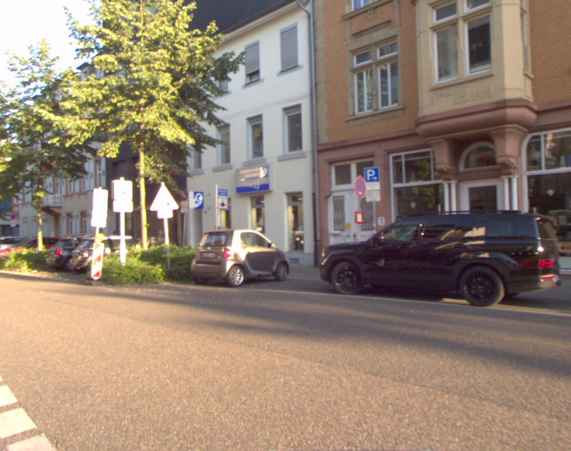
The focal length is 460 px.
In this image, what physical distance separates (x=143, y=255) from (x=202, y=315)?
7479mm

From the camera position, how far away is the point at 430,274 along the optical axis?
8791mm

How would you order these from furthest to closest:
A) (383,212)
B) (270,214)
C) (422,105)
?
(270,214) → (383,212) → (422,105)

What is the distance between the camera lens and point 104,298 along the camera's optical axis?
11157 millimetres

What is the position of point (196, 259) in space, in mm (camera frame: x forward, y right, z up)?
(12711, -2484, -955)

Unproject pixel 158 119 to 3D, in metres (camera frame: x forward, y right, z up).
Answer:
(15.46, -4.34, 3.61)

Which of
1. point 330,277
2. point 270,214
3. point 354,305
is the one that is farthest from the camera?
point 270,214

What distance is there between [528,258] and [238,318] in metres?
5.08

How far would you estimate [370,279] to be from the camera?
9582mm

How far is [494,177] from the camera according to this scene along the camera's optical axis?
12.7 metres

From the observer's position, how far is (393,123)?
49.1ft

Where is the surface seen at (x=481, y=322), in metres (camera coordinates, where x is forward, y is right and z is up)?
(7.59, 3.20, -1.59)

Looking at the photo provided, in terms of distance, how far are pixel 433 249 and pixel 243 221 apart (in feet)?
40.2

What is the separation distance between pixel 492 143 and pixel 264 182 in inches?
356

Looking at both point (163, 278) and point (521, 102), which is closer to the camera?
point (521, 102)

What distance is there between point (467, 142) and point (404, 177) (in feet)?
8.19

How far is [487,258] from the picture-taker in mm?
8190

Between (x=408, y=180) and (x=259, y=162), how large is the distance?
6.23 m

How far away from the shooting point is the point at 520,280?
308 inches

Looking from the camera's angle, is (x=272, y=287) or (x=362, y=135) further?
(x=362, y=135)

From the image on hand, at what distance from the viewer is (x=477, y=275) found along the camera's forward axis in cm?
835

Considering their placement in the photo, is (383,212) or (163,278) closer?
(163,278)

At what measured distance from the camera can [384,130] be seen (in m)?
15.2
